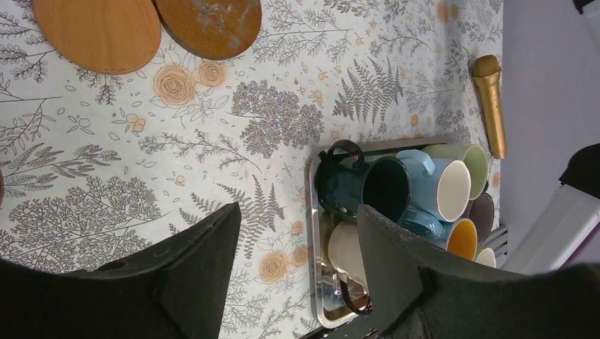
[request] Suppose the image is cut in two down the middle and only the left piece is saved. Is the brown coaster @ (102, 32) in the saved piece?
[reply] yes
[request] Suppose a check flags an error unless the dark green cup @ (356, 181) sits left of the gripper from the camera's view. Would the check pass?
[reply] no
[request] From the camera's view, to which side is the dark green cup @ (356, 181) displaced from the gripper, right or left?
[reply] right
